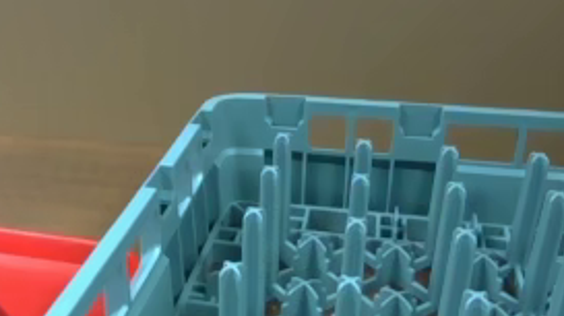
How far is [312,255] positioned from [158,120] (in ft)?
0.897

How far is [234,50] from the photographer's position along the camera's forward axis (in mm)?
608

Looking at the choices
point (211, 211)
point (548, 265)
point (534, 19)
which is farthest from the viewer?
point (534, 19)

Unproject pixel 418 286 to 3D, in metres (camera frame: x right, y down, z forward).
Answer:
(0.082, 0.079, 0.417)

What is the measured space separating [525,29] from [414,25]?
0.089 m

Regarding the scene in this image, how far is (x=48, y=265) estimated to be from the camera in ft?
1.476

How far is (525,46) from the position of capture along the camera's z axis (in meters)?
0.577

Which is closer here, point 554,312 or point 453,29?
point 554,312

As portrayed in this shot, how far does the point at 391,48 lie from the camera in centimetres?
59.0

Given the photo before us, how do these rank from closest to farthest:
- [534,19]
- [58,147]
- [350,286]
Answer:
[350,286] < [534,19] < [58,147]

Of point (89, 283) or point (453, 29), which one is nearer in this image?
point (89, 283)

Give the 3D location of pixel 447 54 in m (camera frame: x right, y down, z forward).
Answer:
(0.139, -0.088, 0.588)

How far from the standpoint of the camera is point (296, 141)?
492 mm

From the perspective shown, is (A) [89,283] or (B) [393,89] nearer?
(A) [89,283]

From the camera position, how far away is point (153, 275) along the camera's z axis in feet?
1.138

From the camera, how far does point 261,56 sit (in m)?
0.608

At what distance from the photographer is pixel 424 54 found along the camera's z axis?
1.934ft

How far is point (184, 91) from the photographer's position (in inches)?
24.81

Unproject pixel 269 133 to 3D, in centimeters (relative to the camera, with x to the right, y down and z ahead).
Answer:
(-1.0, -1.8, 49.2)

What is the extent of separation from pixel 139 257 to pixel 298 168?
173 mm

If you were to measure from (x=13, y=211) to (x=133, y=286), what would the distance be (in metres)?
0.248

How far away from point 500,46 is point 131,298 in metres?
0.400

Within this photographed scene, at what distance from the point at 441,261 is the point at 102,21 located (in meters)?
0.378
